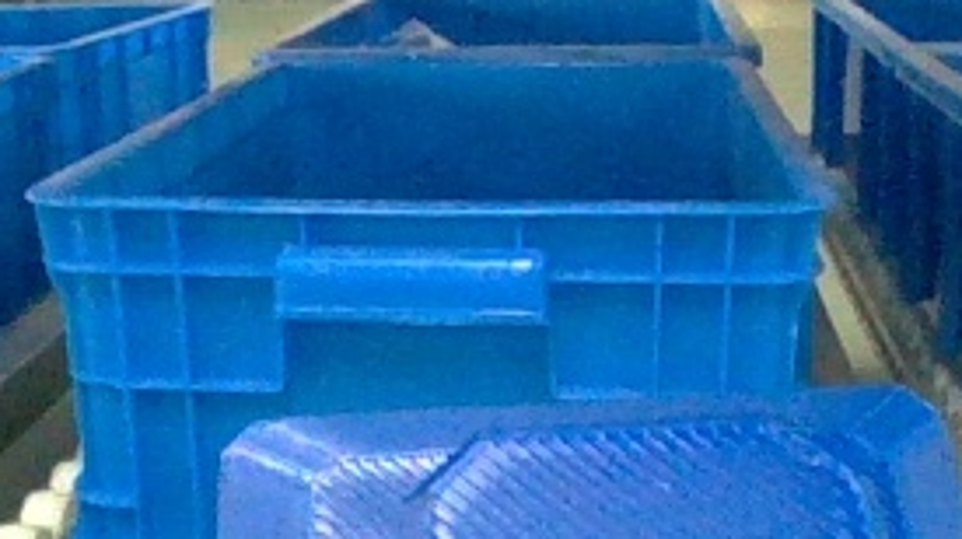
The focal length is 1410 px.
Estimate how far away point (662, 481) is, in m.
0.07
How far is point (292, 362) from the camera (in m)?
0.55
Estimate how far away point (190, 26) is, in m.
1.34
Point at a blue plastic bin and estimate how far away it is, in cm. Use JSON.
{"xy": [383, 232], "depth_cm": 52.7}
